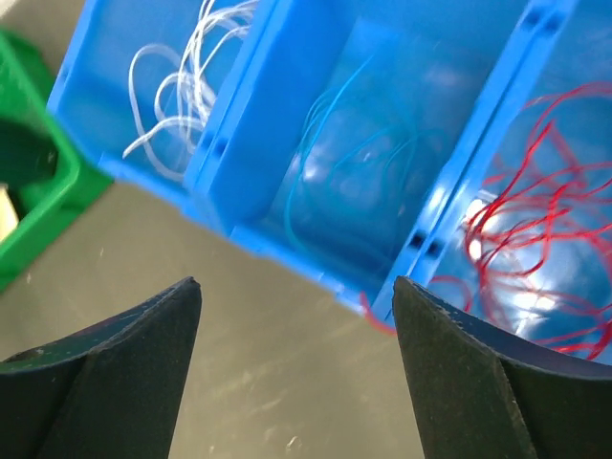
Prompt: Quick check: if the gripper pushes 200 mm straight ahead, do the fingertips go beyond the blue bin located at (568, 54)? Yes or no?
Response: Yes.

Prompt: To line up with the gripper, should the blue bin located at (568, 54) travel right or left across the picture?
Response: Left.

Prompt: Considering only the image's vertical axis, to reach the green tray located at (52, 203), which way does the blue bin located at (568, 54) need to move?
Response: Down.

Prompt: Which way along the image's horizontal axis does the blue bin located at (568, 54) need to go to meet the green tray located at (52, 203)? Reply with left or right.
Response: Left.

